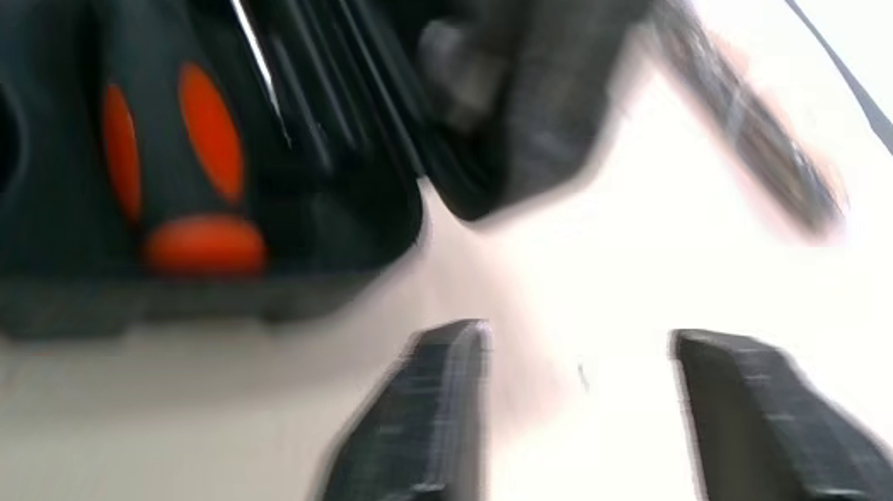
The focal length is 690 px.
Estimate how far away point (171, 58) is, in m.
0.15
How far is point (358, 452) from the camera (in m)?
0.07
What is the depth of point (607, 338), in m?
0.25
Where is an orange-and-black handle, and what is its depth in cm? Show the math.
Pixel: (174, 150)
Opposite edges: (101, 113), (218, 87)
Size in the image = √((218 - 101)² + (113 - 87)²) = 120 px
Actual size ≈ 2.5 cm
Distance from the camera = focal length · actual size / size in the image = 690 · 2.5 / 120 = 14.4 cm
